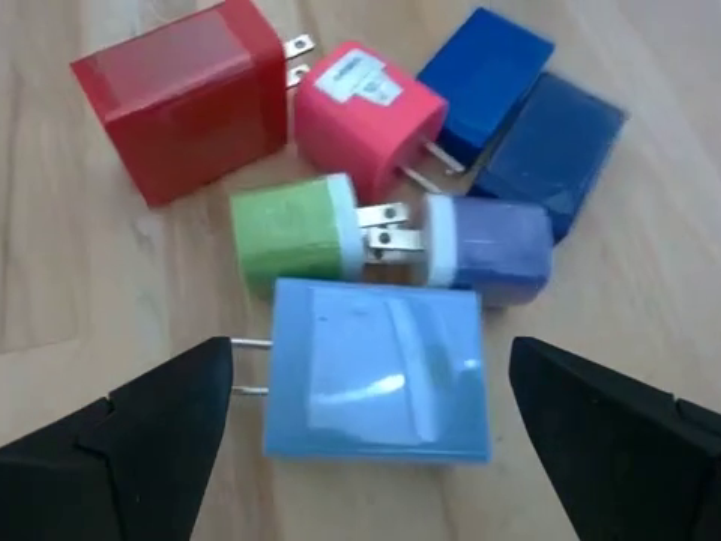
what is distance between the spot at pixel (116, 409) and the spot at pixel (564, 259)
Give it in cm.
14.8 centimeters
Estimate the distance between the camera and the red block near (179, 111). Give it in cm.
12.7 centimeters
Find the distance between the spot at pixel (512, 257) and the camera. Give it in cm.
13.5 centimeters
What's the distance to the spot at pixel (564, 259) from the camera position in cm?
17.1 centimeters
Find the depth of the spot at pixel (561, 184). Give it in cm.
16.2 centimeters
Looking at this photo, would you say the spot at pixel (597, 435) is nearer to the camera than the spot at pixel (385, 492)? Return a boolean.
true
